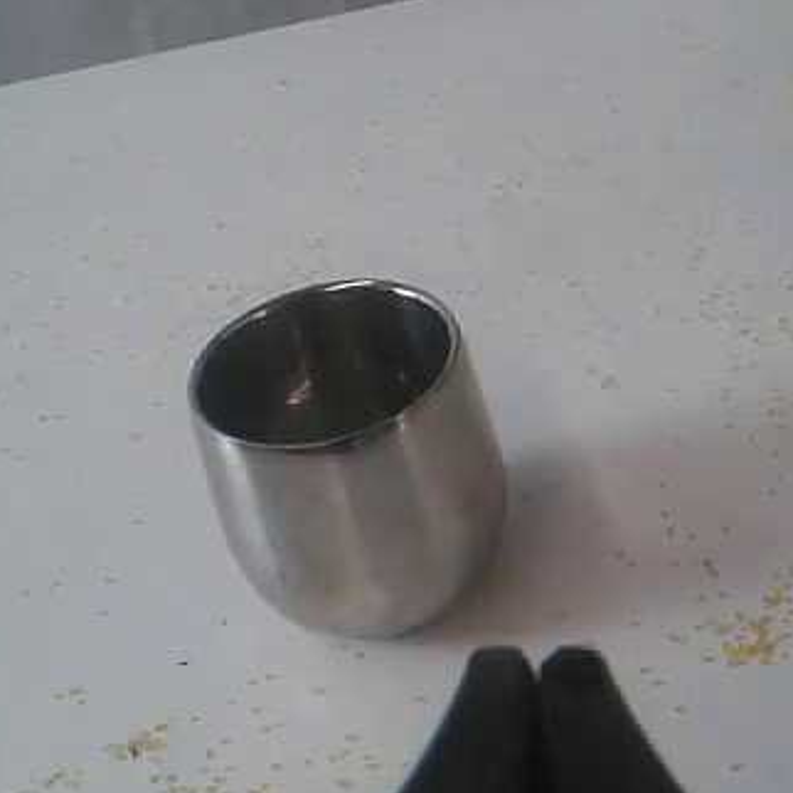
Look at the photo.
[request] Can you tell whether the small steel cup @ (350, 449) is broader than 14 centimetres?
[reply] No.
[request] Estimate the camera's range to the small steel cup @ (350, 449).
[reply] 26.8 centimetres.
